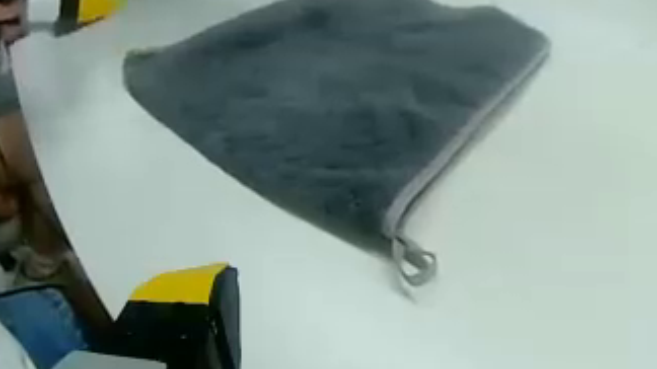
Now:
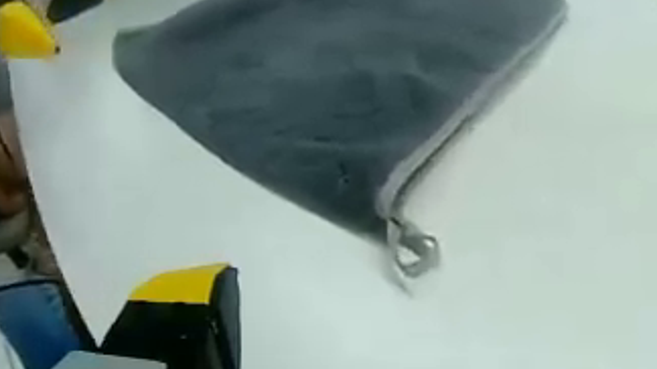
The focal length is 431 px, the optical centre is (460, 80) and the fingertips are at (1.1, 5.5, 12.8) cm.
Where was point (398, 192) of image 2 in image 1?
[401, 214]
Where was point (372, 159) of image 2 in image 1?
[376, 185]
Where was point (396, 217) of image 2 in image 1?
[399, 236]
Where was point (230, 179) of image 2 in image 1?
[243, 197]
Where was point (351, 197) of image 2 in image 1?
[361, 219]
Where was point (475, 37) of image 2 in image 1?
[465, 73]
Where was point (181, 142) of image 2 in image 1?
[194, 162]
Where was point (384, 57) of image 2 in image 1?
[383, 91]
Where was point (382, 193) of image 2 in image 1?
[387, 216]
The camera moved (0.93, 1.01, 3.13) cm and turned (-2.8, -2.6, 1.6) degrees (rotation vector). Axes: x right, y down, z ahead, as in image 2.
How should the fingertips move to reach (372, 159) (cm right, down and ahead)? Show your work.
Same point in image 1: (376, 185)
Lens distortion: small
With the camera's turn undone = (376, 185) rotated by (2.8, 2.6, -1.6) degrees = (400, 164)
Parallax in x = 400 - 372 = 28 px
Pixels from centre = 400 - 460 = -60 px
Depth = (focal length * move right - pixels from centre * move ahead) / parallax = (431 * 0.93 - (-60) * 3.13) / 28 = (400.83 - (-187.8)) / 28 = 588.63 / 28 = 21.0 cm
Right of the camera = (x - centre x) * depth / focal length = (372 - 460) * 21.0 / 431 = -4.3 cm
Down from the camera = (y - centre y) * depth / focal length = (159 - 80) * 21.0 / 431 = 3.8 cm
From the fingertips = (right, down, depth) - fingertips = (-4.3, 3.8, 21.0) - (1.1, 5.5, 12.8) = (-5.4, -1.7, 8.2) cm
Is that point where the fingertips would close? no
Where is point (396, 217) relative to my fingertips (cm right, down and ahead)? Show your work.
Same point in image 1: (399, 236)
Lens distortion: small
With the camera's turn undone = (399, 236) rotated by (2.8, 2.6, -1.6) degrees = (424, 213)
Parallax in x = 424 - 396 = 28 px
Pixels from centre = 424 - 460 = -36 px
Depth = (focal length * move right - pixels from centre * move ahead) / parallax = (431 * 0.93 - (-36) * 3.13) / 28 = (400.83 - (-112.68)) / 28 = 513.51 / 28 = 18.3 cm
Right of the camera ~ -2.9 cm
Down from the camera ~ 6.1 cm
From the fingertips = (right, down, depth) - fingertips = (-2.9, 6.1, 18.3) - (1.1, 5.5, 12.8) = (-4.0, 0.6, 5.5) cm
Is that point where the fingertips would close? no
